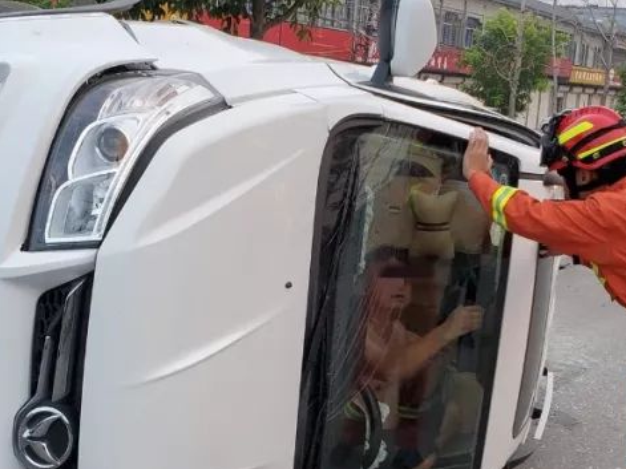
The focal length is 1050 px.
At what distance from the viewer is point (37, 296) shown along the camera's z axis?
7.28 feet

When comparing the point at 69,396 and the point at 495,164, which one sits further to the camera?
the point at 495,164

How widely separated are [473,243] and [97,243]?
1.66 m

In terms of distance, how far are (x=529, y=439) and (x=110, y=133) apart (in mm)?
2662

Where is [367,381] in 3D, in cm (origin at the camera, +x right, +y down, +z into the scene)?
(16, 44, 307)

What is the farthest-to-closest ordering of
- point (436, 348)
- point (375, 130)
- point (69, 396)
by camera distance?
point (436, 348), point (375, 130), point (69, 396)

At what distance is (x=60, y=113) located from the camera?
229 centimetres

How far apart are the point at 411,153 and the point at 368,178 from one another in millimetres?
263

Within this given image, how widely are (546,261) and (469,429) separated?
2.63 ft

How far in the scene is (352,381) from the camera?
298 cm

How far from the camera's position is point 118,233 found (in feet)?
7.15

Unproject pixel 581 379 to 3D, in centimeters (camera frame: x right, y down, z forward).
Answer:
(168, 91, 646)

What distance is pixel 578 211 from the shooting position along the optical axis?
10.4 ft

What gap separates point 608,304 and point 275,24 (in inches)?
159

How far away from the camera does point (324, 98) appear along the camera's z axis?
2657mm

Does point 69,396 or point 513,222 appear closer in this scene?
point 69,396

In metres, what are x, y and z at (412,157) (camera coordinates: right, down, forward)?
(0.30, -0.23, 3.10)

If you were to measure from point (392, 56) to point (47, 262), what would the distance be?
4.53ft

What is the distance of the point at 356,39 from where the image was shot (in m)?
30.5

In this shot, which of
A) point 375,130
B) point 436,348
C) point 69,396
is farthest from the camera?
point 436,348

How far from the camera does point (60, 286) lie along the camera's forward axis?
222cm

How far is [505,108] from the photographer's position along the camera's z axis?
116ft
